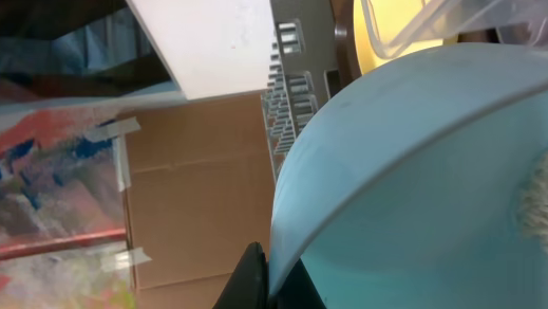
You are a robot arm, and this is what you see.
* **deeper of the spot at pixel 18,199 and the spot at pixel 498,217:** the spot at pixel 18,199
* **the spot at pixel 353,31 observed depth:** 0.475 m
* **less depth (the spot at pixel 86,278 vs the spot at pixel 536,30):** the spot at pixel 536,30
* **the spot at pixel 264,144 depth value:** 1.200 m
* **line length the spot at pixel 29,217 to the spot at pixel 536,30:** 1.412 m
* **the spot at pixel 29,217 distance from lens:** 1.156 m
* **the spot at pixel 86,278 → the spot at pixel 353,31 length:** 1.185 m
